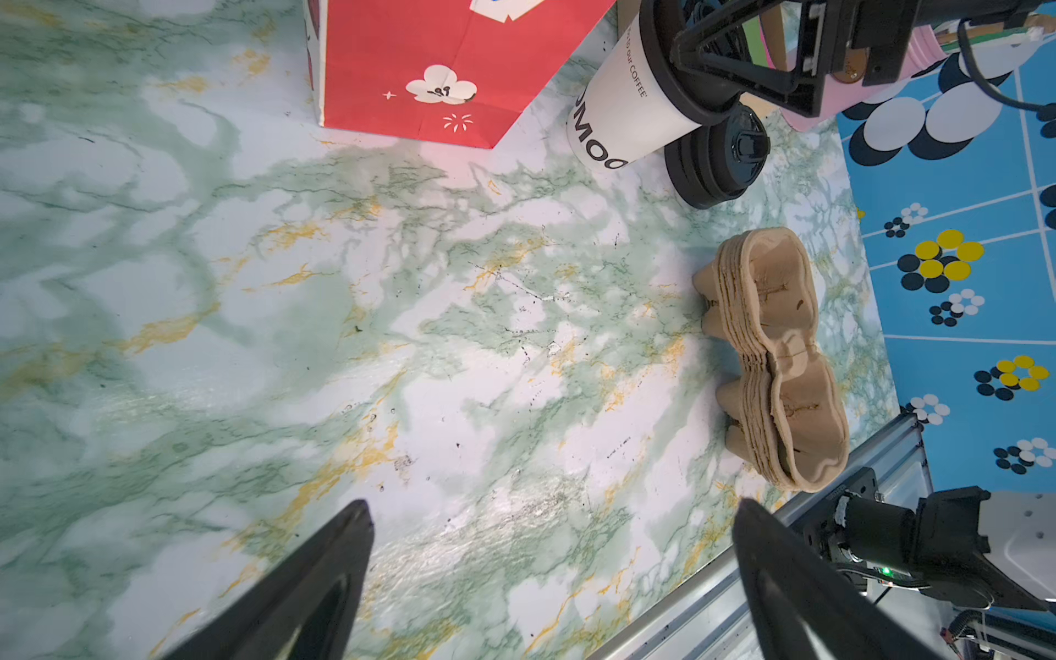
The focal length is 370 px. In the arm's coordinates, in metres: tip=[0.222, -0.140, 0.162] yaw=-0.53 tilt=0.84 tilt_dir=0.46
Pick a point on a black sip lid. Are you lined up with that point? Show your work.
Black sip lid: pixel (716, 159)
Where the gripper would land, going straight down: (413, 444)
Offset right in the picture ≈ 0.243 m
Offset up in the picture ≈ 0.222 m
Picture right, in the arm's axes = (cos(yaw), sin(yaw)) = (cos(-0.53), sin(-0.53)) = (0.863, -0.506)
Picture up, in the arm's axes = (-sin(yaw), cos(yaw)) = (0.506, 0.863)
Move = offset right × picture right + offset up × picture up = 0.243 × (0.863, -0.506) + 0.222 × (0.506, 0.863) = (0.322, 0.069) m
New position = tip + move = (0.222, -0.140) + (0.322, 0.069) = (0.544, -0.071) m
Distance to move = √(0.322² + 0.069²) = 0.329 m
Lined up (within 0.02 m)? 0.329 ≥ 0.02, so no
